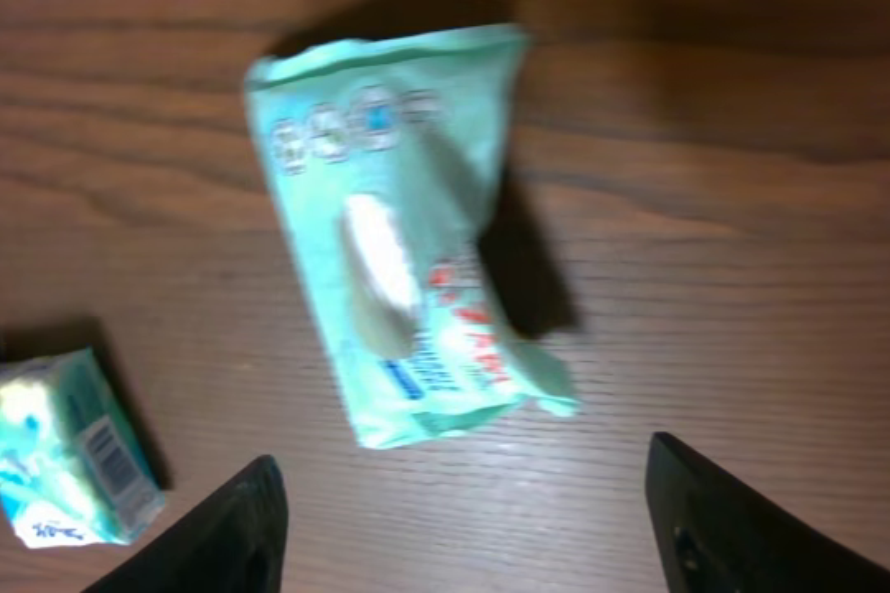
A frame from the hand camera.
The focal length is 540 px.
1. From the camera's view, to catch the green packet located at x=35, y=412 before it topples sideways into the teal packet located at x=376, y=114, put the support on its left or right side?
right
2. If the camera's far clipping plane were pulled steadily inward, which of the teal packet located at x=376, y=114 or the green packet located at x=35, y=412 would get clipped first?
the green packet
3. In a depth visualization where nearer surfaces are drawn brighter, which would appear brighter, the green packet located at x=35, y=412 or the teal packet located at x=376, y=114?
the teal packet
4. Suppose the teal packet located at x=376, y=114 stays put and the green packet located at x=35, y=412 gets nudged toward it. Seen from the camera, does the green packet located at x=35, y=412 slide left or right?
right
